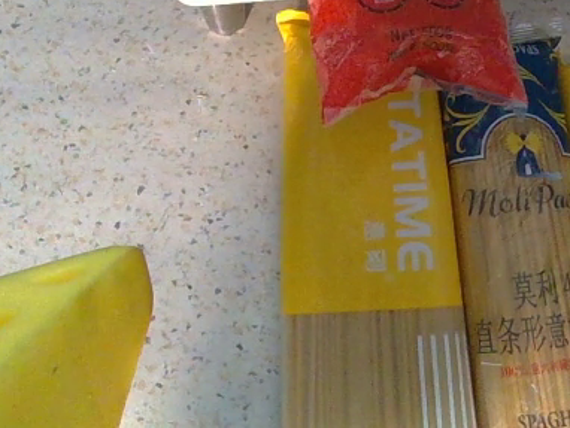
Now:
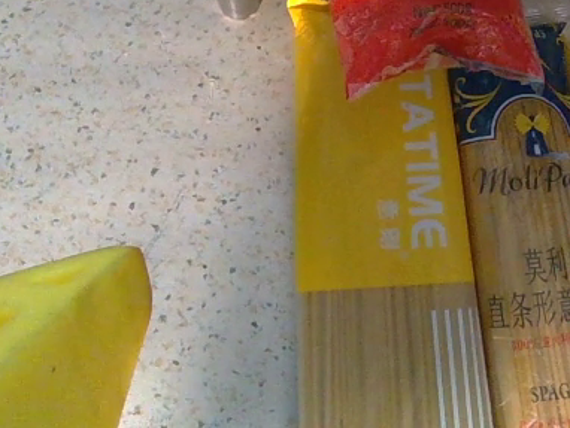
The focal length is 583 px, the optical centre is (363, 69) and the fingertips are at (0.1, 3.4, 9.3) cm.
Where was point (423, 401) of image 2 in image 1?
out of view
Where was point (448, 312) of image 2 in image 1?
[434, 337]
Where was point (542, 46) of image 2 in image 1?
[535, 63]
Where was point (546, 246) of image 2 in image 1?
[537, 270]
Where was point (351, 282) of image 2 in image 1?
[336, 305]
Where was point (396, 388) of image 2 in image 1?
[381, 414]
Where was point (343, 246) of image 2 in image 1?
[329, 268]
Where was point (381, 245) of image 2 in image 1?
[367, 267]
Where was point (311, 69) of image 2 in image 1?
[299, 86]
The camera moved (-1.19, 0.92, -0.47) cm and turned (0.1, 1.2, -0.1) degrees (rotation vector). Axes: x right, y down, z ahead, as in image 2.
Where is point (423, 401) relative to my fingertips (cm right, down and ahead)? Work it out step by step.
In image 1: out of view, so can't triangulate
Depth ≈ 23.9 cm
Right of the camera ≈ 2.5 cm
Down from the camera ≈ 13.8 cm
Offset = (right, down, depth) - fingertips = (2.5, 13.8, 23.9) - (0.1, 3.4, 9.3) = (2.4, 10.4, 14.6) cm
Is that point where the fingertips would close? no
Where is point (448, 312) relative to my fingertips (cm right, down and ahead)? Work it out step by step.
In image 1: (434, 337)
Lens distortion: small
With the camera's turn undone = (434, 337) rotated by (-0.1, -1.2, 0.1) degrees = (421, 338)
Shift in x = 421 - 448 = -27 px
Pixels from centre = 421 - 363 = 58 px
Depth = (focal length · move right - pixels from centre · move ahead) / shift = (583 · (-1.19) - 58 · (-0.47)) / (-27) = (-693.77 - (-27.26)) / (-27) = -666.51 / (-27) = 24.7 cm
Right of the camera = (x - centre x) · depth / focal length = (448 - 363) · 24.7 / 583 = 3.6 cm
Down from the camera = (y - centre y) · depth / focal length = (312 - 69) · 24.7 / 583 = 10.3 cm
Offset = (right, down, depth) - fingertips = (3.6, 10.3, 24.7) - (0.1, 3.4, 9.3) = (3.5, 6.9, 15.4) cm
Is that point where the fingertips would close? no
